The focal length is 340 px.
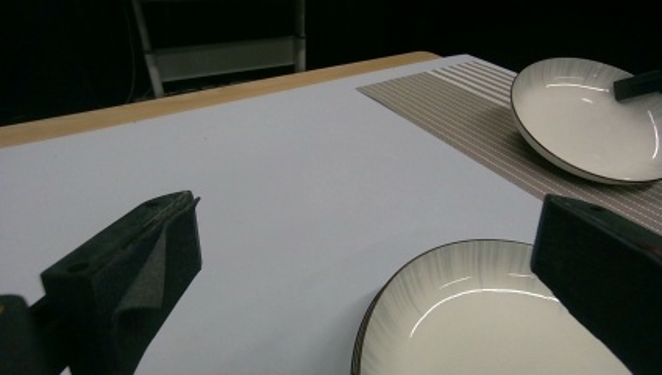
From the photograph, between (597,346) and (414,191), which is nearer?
(597,346)

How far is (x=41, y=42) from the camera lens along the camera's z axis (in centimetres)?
126.4

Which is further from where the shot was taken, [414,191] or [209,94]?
[209,94]

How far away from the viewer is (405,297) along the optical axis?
194mm

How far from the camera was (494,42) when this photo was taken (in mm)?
992

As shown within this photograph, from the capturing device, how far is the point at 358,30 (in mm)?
1726

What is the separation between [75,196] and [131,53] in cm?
153.0

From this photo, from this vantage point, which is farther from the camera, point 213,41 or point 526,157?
point 213,41

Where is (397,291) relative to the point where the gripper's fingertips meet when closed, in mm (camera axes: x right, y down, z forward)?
(28, 51, 77)

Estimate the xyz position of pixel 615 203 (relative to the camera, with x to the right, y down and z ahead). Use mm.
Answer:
(268, 15, 316)

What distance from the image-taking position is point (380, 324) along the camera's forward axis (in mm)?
177

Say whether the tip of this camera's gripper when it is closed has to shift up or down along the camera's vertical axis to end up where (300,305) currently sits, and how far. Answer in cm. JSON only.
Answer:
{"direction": "down", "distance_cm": 6.8}

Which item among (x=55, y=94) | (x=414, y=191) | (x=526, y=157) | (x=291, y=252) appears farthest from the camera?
(x=55, y=94)

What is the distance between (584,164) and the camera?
1.133ft

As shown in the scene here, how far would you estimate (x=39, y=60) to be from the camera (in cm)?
129.1

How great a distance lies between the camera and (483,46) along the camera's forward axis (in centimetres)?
103.3

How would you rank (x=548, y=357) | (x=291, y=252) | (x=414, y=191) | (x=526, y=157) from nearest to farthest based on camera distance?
1. (x=548, y=357)
2. (x=291, y=252)
3. (x=414, y=191)
4. (x=526, y=157)

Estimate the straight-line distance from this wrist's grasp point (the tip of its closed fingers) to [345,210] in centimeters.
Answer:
17.7

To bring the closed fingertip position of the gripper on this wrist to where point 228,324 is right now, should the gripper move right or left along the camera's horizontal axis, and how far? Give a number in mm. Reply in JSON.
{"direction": "left", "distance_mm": 71}

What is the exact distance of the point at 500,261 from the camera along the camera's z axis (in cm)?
21.5

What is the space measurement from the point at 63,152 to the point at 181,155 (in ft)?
0.380

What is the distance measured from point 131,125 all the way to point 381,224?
0.302 m

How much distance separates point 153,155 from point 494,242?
31.4cm

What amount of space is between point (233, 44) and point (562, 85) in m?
1.552

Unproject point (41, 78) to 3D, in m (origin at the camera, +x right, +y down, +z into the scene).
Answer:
(-1.142, -0.429, 1.325)

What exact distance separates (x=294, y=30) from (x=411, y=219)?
5.667ft

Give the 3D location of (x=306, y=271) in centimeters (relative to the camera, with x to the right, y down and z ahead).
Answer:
(-1.7, 5.8, 23.8)
